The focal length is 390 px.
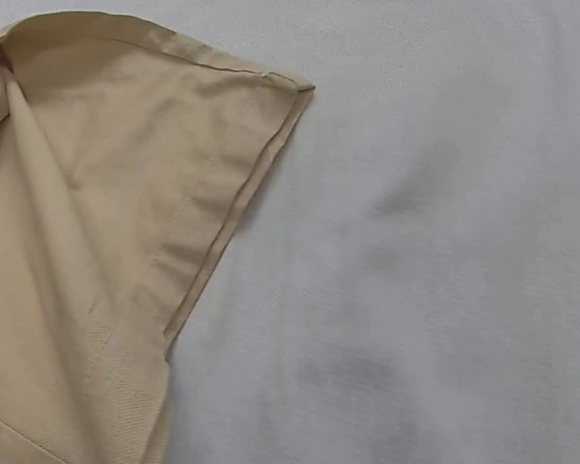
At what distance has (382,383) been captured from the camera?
135 mm

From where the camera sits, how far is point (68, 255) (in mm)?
129

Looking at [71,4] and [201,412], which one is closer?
[201,412]

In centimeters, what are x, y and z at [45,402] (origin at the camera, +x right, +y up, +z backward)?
(-8.3, -6.0, -10.9)

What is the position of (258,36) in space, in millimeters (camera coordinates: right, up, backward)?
(-11, 110, -219)

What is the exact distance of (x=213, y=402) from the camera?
5.06 inches

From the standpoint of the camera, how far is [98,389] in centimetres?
10.3

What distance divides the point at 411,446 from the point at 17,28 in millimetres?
270

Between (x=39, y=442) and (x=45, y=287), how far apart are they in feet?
0.198

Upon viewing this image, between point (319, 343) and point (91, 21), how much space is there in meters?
0.201

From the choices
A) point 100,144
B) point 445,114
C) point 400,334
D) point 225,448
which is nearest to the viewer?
point 225,448

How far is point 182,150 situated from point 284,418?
0.115 meters

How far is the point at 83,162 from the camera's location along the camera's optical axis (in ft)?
0.528

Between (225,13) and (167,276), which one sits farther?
(225,13)

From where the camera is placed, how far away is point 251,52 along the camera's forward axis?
0.698 ft

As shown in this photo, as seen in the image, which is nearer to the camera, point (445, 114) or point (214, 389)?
point (214, 389)

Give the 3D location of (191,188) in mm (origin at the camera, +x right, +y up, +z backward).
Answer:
(-38, 18, -156)

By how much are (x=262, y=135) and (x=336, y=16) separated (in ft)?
0.350

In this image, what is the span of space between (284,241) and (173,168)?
0.181 ft

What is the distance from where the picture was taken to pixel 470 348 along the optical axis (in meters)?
0.142

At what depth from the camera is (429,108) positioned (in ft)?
0.628

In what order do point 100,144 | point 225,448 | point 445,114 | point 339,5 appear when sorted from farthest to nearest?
1. point 339,5
2. point 445,114
3. point 100,144
4. point 225,448

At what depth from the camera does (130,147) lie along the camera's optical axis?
16.5 centimetres
